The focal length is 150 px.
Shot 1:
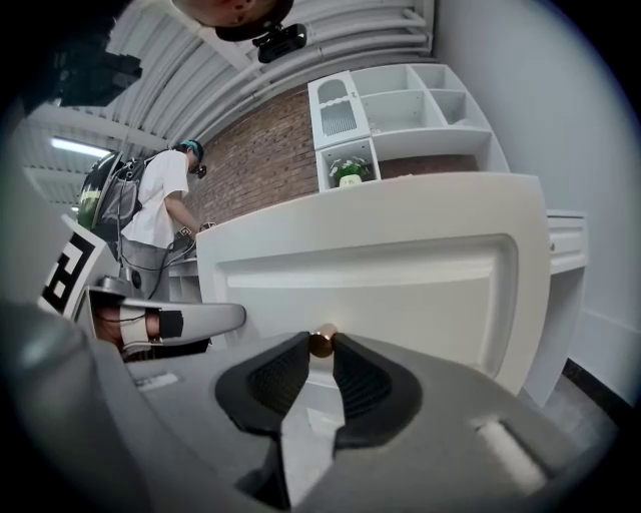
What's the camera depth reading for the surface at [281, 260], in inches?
Roughly 4.5 inches.
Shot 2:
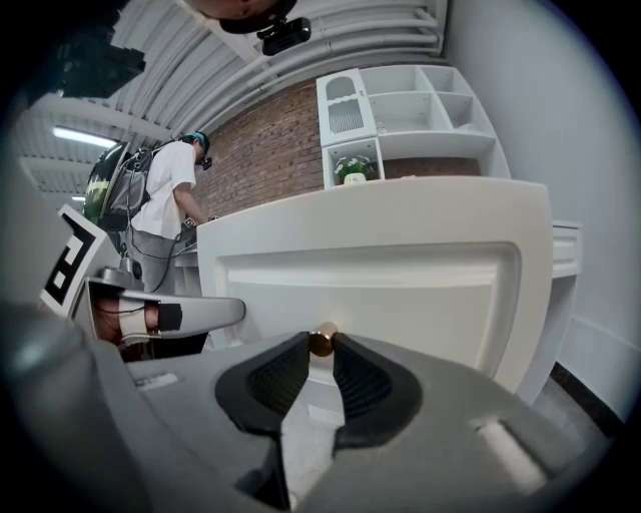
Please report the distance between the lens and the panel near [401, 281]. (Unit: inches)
Depth: 3.9 inches.
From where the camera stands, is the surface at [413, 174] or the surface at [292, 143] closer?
the surface at [413, 174]
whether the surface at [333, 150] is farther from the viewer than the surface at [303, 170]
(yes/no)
No.
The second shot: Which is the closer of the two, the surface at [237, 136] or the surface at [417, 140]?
The surface at [417, 140] is the nearer one.
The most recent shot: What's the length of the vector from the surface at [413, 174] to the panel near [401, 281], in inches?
42.3 inches or so.
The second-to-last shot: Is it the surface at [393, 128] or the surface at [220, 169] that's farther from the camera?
The surface at [220, 169].
